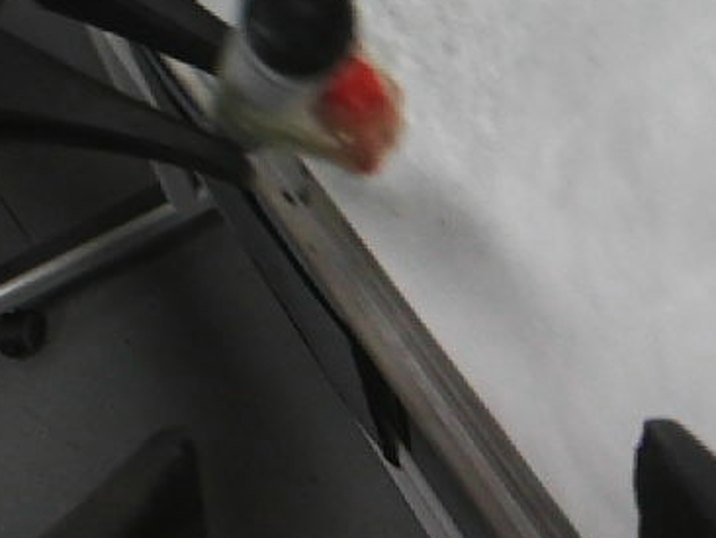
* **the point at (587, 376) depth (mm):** 229
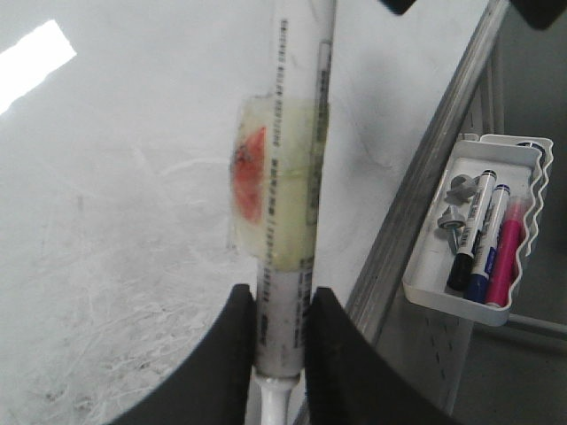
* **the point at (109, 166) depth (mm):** 189
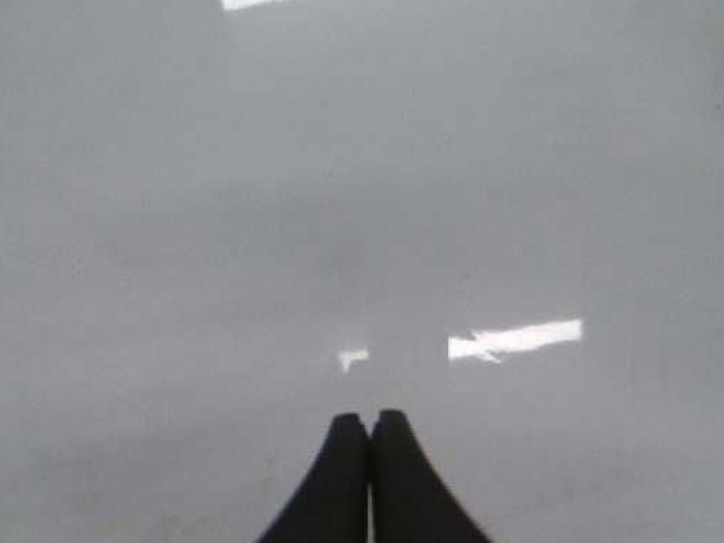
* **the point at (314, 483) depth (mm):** 89
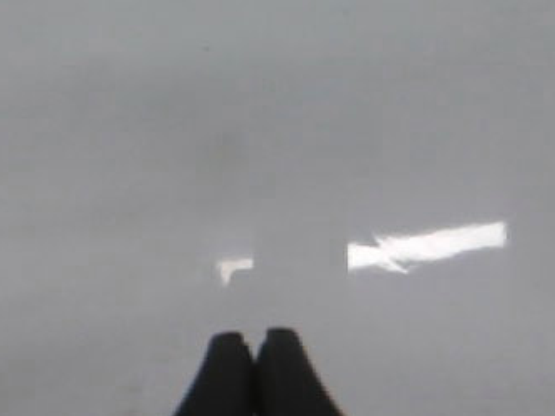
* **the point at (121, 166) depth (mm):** 197
